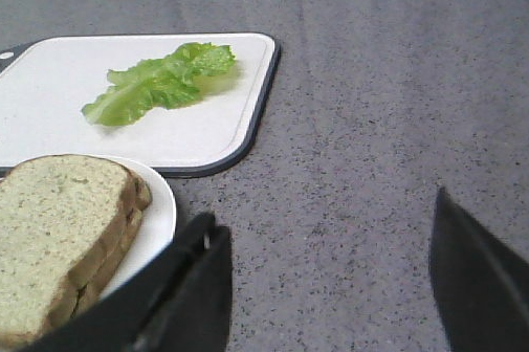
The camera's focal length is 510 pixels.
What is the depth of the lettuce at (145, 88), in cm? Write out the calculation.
Real span ≈ 14.9 cm
Edge pixels: (81, 111), (234, 58)
Apparent span = √((234 - 81)² + (111 - 58)²) = 162 px
Depth = focal length · real span / apparent span = 510 · 14.9 / 162 = 46.9 cm
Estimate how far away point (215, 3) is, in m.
0.711
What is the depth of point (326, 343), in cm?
29.7
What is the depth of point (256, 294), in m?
0.327
